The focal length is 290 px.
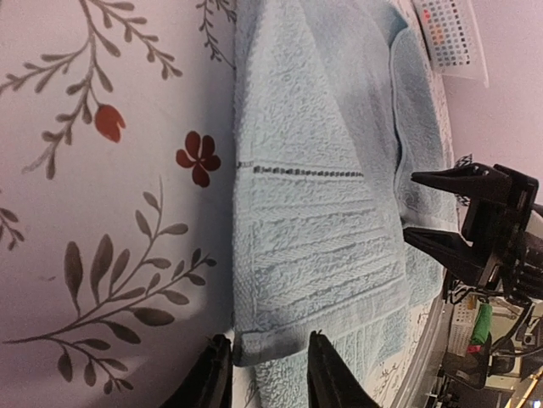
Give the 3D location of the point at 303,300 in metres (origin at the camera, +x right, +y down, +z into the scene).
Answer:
(0.013, 0.038, 0.106)

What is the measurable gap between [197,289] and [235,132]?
2.11 inches

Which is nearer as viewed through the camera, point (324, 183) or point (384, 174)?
point (324, 183)

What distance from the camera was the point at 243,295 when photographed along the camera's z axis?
0.302 feet

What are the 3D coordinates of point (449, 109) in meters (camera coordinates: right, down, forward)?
(0.460, -0.230, 0.616)

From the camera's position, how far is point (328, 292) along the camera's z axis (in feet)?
0.38

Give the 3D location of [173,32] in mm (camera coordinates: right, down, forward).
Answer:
(-31, -54, 80)

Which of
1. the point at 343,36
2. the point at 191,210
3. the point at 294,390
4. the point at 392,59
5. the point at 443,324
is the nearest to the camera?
the point at 191,210

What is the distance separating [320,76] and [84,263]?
0.378ft

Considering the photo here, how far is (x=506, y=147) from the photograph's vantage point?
57.2 centimetres

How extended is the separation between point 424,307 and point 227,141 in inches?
16.29

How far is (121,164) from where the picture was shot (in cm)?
7.1

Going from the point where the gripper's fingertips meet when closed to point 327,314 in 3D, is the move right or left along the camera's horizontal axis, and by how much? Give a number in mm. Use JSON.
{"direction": "right", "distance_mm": 24}

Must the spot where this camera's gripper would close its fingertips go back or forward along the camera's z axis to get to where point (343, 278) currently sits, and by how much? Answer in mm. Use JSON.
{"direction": "forward", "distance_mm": 28}

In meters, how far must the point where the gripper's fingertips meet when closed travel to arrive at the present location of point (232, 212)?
0.05

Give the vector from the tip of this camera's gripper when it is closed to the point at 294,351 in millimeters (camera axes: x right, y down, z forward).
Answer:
(10, 7, 8)

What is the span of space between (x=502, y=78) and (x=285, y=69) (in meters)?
0.73

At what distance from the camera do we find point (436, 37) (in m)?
0.40

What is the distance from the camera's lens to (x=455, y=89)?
0.58m

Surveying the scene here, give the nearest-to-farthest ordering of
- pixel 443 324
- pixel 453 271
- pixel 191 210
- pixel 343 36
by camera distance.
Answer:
pixel 191 210
pixel 343 36
pixel 453 271
pixel 443 324

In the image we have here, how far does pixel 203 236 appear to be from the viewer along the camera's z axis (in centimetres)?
9.1

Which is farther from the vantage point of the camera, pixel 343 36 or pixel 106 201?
pixel 343 36

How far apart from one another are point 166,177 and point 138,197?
0.035 ft

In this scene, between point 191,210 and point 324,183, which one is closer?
point 191,210

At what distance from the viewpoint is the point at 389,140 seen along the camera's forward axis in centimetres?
20.9

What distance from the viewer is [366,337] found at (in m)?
0.18
